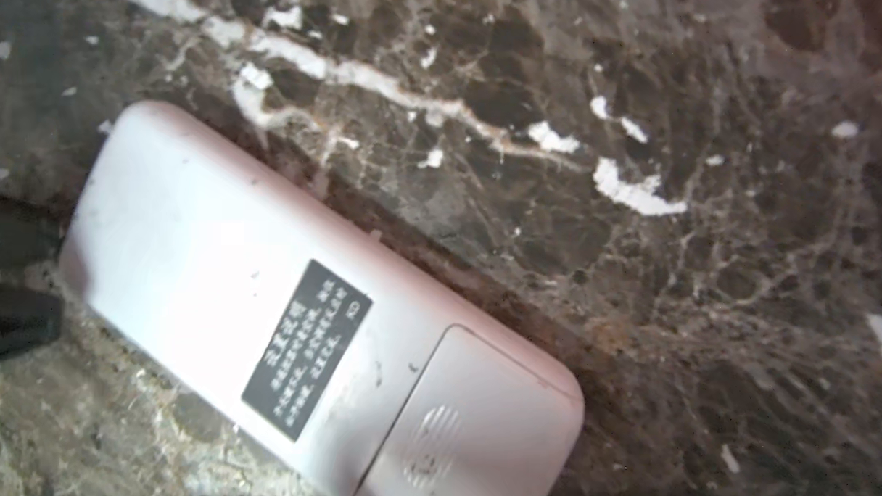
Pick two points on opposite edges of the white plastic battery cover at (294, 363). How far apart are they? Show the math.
Physical size ≈ 5.3 cm
Edges: (248, 432), (377, 241)
Size in the image = √((377 − 248)² + (432 − 241)²) = 230 px
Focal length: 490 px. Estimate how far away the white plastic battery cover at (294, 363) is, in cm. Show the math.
Depth = focal length × physical size ÷ size in the image = 490 × 5.3 ÷ 230 = 11.3 cm
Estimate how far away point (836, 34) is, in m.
0.103
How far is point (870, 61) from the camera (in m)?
0.102
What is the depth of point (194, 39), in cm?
13.7
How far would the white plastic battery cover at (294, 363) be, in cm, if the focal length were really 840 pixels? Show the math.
Depth = focal length × physical size ÷ size in the image = 840 × 5.3 ÷ 230 = 19.4 cm
